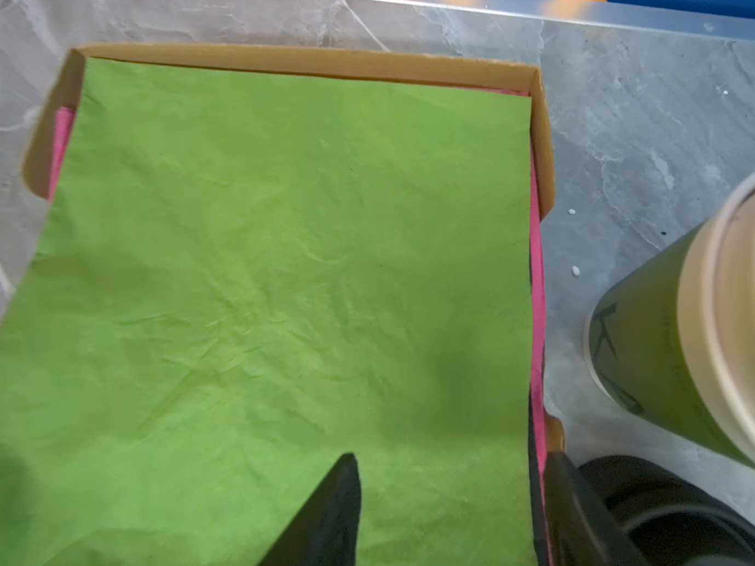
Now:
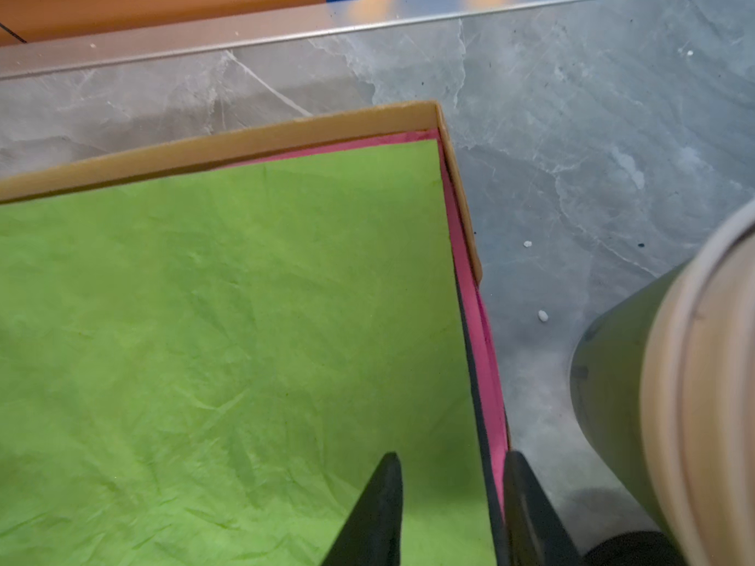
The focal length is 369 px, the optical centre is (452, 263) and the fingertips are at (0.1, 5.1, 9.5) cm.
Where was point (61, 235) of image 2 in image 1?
[213, 101]
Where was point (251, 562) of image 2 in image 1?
[336, 384]
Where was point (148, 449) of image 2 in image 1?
[265, 279]
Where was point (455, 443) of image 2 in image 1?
[513, 327]
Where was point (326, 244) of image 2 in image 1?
[429, 158]
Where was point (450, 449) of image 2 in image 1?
[508, 329]
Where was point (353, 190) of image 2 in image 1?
[457, 122]
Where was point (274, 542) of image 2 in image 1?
[357, 371]
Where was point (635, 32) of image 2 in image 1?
[684, 65]
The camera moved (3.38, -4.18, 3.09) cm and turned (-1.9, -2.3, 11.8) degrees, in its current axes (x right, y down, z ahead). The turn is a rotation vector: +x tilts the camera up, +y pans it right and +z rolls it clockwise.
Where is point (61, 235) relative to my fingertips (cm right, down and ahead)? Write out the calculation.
In image 1: (213, 101)
Lens distortion: small
Without the rotation = (213, 101) rotated by (1.9, 2.3, -11.8) degrees = (202, 141)
Shift in x = 202 - 61 = 141 px
Pixels from centre = 202 - 452 = -250 px
Depth = (focal length * move right - pixels from centre * move ahead) / shift = (369 * 3.38 - (-250) * 3.09) / 141 = (1247.22 - (-772.5)) / 141 = 2019.72 / 141 = 14.3 cm
Right of the camera = (x - centre x) * depth / focal length = (61 - 452) * 14.3 / 369 = -15.2 cm
Down from the camera = (y - centre y) * depth / focal length = (235 - 263) * 14.3 / 369 = -1.1 cm
Offset = (right, down, depth) - fingertips = (-15.2, -1.1, 14.3) - (0.1, 5.1, 9.5) = (-15.3, -6.2, 4.8) cm
Between the fingers? no
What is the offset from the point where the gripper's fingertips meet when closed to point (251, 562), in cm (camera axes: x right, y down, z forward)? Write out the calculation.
In image 1: (336, 384)
Lens distortion: small
Without the rotation = (336, 384) rotated by (1.9, 2.3, -11.8) degrees = (378, 389)
Shift in y = 389 - 562 = -173 px
Pixels from centre = 389 - 263 = 126 px
Depth = (focal length * move down - pixels from centre * move ahead) / shift = (369 * (-4.18) - 126 * 3.09) / (-173) = (-1542.42 - 389.34) / (-173) = -1931.76 / (-173) = 11.2 cm
Right of the camera ~ -6.1 cm
Down from the camera ~ 8.5 cm
Offset = (right, down, depth) - fingertips = (-6.1, 8.5, 11.2) - (0.1, 5.1, 9.5) = (-6.2, 3.4, 1.7) cm
Between the fingers? no
